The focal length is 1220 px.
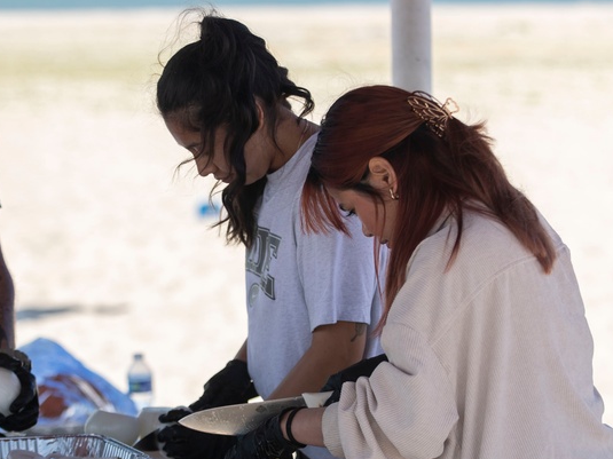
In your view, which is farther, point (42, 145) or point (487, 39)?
point (487, 39)

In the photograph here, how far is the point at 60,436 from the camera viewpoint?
2591 millimetres

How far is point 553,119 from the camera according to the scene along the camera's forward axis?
51.0 feet

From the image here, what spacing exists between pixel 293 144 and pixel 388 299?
560mm

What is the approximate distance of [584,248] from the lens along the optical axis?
931 cm

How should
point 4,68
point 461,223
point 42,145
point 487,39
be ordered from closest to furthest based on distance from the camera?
point 461,223
point 42,145
point 4,68
point 487,39

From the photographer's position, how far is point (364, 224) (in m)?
2.13

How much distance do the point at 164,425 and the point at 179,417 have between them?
0.20 ft

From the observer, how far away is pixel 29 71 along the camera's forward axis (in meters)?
21.6

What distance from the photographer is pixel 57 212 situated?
1064 centimetres

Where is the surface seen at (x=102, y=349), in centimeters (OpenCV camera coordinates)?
(-118, 70, 701)

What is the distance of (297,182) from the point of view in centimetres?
253

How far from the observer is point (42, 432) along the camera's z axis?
9.63ft

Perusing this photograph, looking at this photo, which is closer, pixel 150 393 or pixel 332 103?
pixel 332 103

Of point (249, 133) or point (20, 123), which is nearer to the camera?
point (249, 133)

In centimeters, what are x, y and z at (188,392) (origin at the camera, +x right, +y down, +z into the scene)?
(-61, 84, 629)

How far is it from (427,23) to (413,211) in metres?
1.63

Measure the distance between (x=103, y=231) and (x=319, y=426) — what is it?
26.5 feet

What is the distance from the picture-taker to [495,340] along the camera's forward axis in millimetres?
1977

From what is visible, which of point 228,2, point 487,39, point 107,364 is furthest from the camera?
point 228,2

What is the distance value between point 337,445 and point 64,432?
1063 millimetres

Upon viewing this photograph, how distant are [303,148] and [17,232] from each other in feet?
25.4

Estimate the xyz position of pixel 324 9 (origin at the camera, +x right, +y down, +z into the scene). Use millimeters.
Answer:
(740, -9118, 51288)
